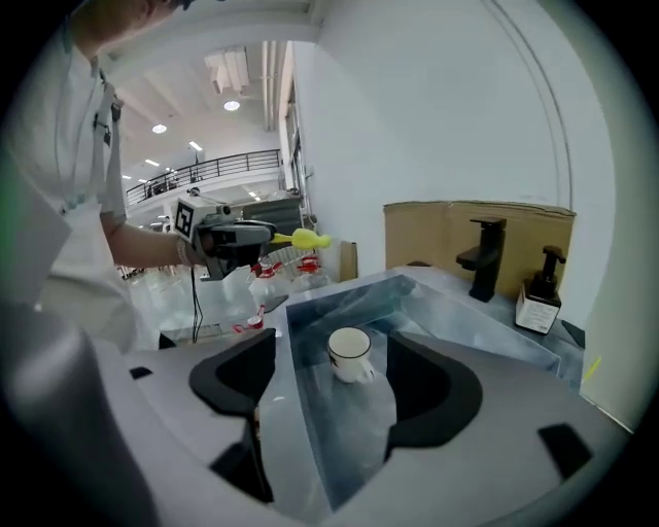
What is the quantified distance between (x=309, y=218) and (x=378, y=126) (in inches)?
57.64

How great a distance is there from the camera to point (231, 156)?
4.655 meters

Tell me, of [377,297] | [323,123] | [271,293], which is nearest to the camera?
[377,297]

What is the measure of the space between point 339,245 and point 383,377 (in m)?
1.044

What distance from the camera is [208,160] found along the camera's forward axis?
4.270 metres

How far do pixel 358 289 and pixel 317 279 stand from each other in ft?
1.745

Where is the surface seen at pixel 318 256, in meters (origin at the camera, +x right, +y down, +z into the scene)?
(-0.081, -0.021, 1.203)

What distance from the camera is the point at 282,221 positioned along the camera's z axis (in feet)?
4.048

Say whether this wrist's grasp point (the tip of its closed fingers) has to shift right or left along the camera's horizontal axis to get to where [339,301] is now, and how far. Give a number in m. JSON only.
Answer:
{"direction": "right", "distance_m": 0.033}

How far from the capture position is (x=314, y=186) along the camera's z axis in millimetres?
1751

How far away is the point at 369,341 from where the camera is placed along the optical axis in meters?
0.256

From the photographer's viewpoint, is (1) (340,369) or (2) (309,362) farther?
(2) (309,362)

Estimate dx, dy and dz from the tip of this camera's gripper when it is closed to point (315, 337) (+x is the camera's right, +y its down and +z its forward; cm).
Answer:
(-2.8, 15.1, 27.5)

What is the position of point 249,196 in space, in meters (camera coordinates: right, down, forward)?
(-3.365, -2.696, 5.903)

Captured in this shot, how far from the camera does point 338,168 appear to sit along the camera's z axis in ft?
3.394

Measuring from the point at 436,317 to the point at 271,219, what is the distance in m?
1.233

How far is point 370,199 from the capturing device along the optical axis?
765 millimetres

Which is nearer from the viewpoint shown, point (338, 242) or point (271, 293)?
point (271, 293)

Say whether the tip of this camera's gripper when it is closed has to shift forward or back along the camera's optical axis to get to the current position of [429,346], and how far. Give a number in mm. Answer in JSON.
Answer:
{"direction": "back", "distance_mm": 46}

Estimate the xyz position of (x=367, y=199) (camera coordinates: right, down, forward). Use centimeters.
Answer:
(20.5, -32.5, 79.1)

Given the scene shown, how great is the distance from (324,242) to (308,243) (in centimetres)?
2.4

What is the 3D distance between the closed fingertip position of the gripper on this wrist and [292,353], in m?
0.176

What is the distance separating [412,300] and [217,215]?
1.696 feet

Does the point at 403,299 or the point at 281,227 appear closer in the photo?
the point at 403,299

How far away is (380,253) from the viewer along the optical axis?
2.548 ft

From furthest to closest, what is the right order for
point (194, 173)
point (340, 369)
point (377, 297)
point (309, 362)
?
1. point (194, 173)
2. point (377, 297)
3. point (309, 362)
4. point (340, 369)

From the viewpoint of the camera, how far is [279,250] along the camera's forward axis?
128.2 centimetres
